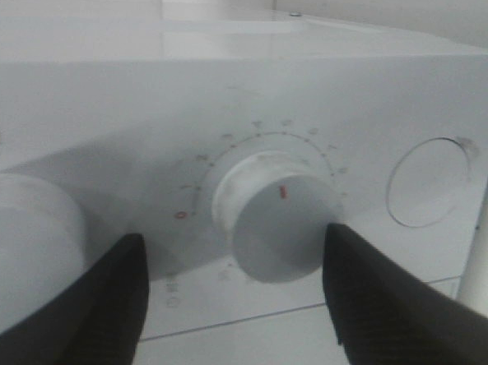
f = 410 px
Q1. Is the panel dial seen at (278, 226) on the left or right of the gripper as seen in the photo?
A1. right

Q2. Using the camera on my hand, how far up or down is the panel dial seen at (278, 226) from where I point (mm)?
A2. up: 12

